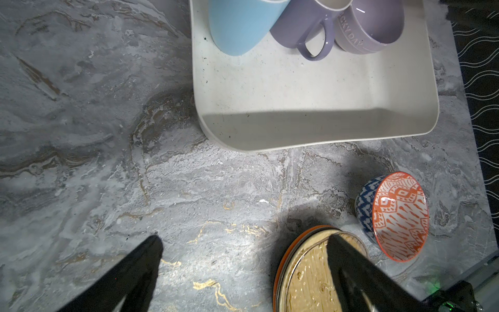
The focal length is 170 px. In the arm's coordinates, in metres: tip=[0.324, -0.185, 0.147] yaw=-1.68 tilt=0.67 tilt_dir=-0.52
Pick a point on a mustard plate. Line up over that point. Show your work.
Mustard plate: at (307, 276)
Where the gripper would land: (211, 203)
Offset right in the image ≈ 0.122 m
Offset up in the image ≈ -0.089 m
Image right, in the arm's axes = (cos(yaw), sin(yaw)) = (cos(-1.68), sin(-1.68)) = (-0.109, -0.994)
Image up, in the arm's axes = (-sin(yaw), cos(yaw)) = (0.994, -0.109)
Move = offset right × image right + offset up × image up = 0.122 × (-0.109, -0.994) + (-0.089) × (0.994, -0.109) = (-0.102, -0.112) m
Goal = tip + move = (0.324, -0.185) + (-0.102, -0.112) = (0.222, -0.297) m
Distance to move = √((-0.102)² + (-0.112)²) = 0.151 m
Lined up already (within 0.02 m)? 0.151 ≥ 0.02, so no
